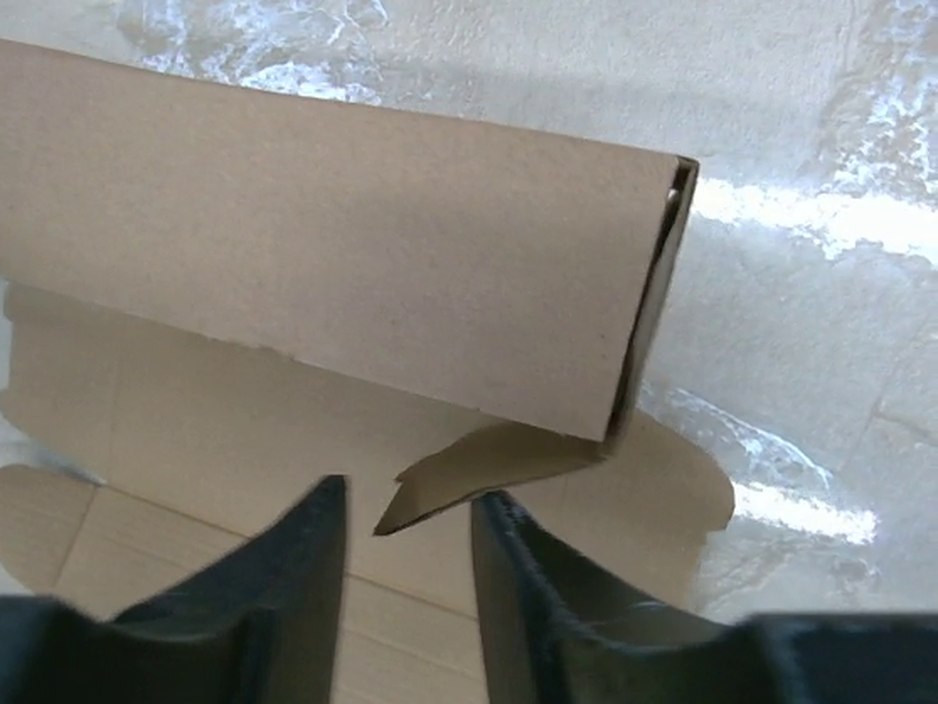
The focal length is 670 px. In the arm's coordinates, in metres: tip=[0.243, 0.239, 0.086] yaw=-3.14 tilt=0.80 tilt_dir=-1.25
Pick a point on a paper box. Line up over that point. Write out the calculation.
Paper box: at (270, 293)
Spot straight below the gripper: (476, 437)
Offset right in the picture: about -0.019 m
Offset up in the picture: about 0.042 m
Picture right, in the arm's axes = (cos(yaw), sin(yaw)) = (cos(-3.14), sin(-3.14)) = (-1.000, -0.002)
Picture up, in the arm's axes = (-sin(yaw), cos(yaw)) = (0.002, -1.000)
Move = offset right * picture right + offset up * picture up = -0.019 * (-1.000, -0.002) + 0.042 * (0.002, -1.000) = (0.019, -0.042) m
Goal = tip + move = (0.243, 0.239) + (0.019, -0.042) = (0.262, 0.197) m
Length of the move = sqrt(0.019^2 + (-0.042)^2) = 0.046 m
Lined up before the move (within 0.02 m)? 0.046 >= 0.02, so no
